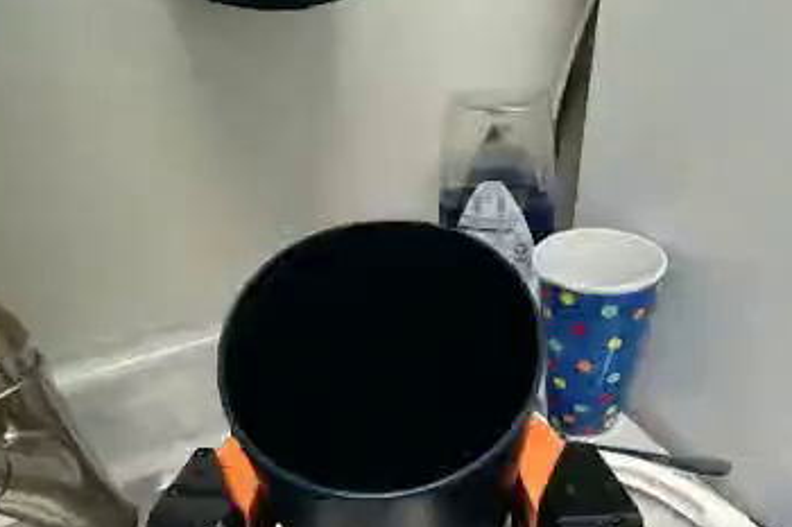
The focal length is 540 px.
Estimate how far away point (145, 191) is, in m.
0.369
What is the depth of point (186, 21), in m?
0.328
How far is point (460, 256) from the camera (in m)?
0.140
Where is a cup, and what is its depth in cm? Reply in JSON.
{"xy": [600, 274], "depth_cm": 36.4}
